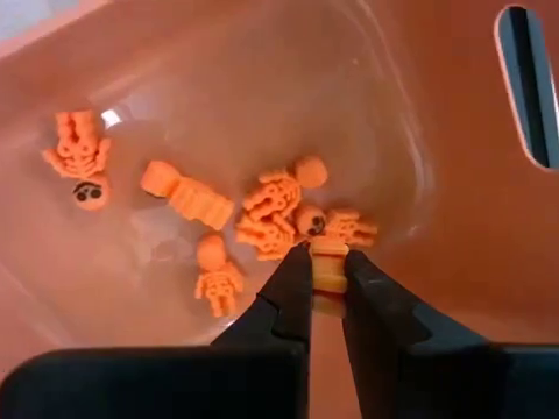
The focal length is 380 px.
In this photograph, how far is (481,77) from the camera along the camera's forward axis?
4.36 inches

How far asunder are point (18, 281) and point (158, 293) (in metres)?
0.053

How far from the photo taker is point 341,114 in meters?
0.150

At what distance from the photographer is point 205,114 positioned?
0.469 ft

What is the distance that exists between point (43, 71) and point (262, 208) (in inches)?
3.17

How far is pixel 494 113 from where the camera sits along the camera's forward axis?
0.114 metres

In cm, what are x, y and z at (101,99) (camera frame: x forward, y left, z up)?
(13.6, 6.2, 3.9)

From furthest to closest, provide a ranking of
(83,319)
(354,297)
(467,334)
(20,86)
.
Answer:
(83,319)
(20,86)
(354,297)
(467,334)

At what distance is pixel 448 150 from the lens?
143 millimetres

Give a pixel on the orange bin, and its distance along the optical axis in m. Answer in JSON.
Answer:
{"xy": [489, 233], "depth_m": 0.130}

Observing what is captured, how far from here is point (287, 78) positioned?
14.3cm

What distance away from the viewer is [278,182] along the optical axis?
0.147 meters

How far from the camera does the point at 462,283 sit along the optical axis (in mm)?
135

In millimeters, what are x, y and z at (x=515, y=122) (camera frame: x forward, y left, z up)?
(109, -71, 26)

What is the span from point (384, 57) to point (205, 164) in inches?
3.18

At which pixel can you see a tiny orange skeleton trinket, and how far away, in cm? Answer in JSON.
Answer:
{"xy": [330, 262], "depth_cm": 9.8}

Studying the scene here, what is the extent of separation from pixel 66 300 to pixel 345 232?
0.117 metres

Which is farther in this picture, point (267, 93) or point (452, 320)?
point (267, 93)
